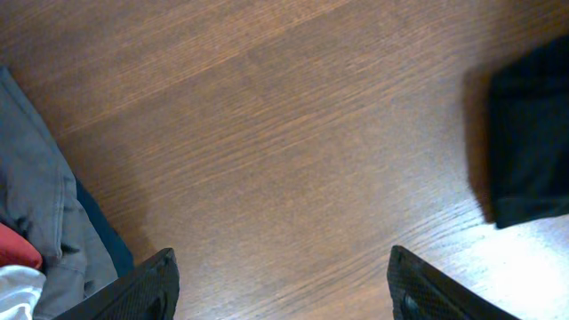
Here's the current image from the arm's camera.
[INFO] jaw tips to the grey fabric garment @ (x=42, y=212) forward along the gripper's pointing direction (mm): 120
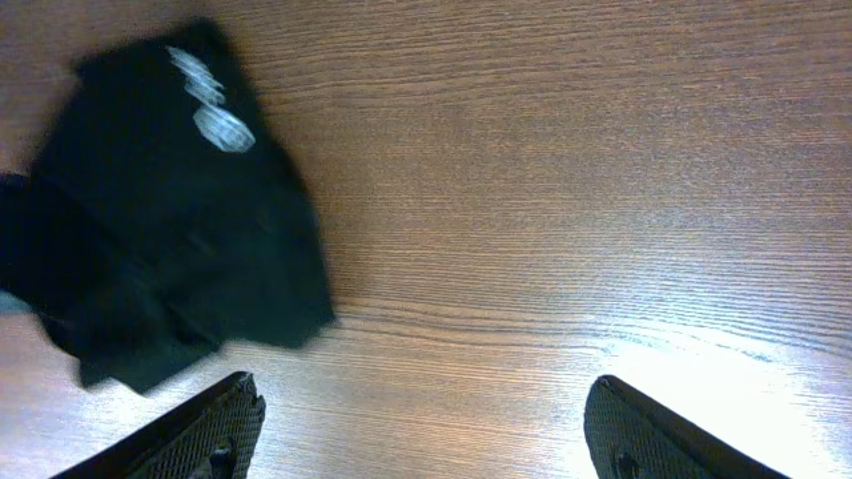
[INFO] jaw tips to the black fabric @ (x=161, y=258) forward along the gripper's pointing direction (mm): 193
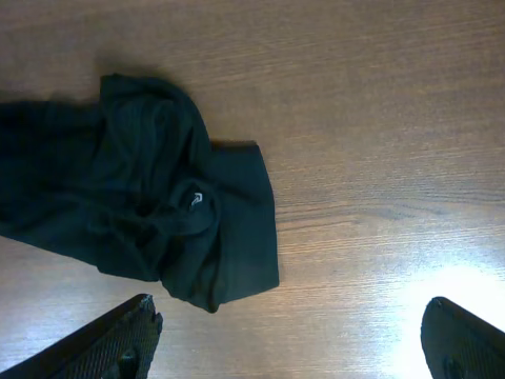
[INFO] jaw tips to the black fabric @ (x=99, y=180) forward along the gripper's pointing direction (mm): 268
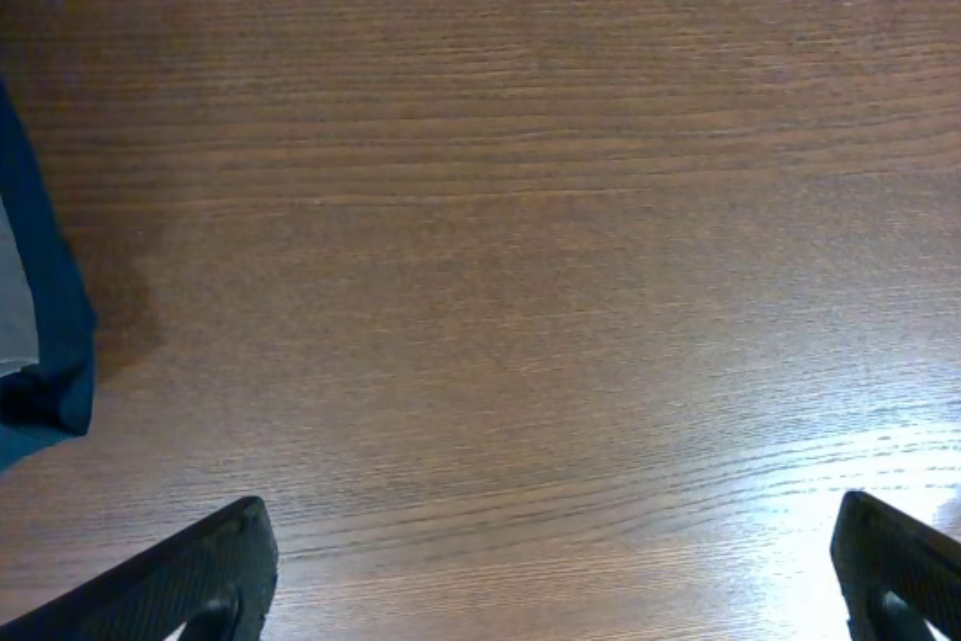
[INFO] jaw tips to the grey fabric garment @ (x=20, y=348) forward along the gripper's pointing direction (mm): 102
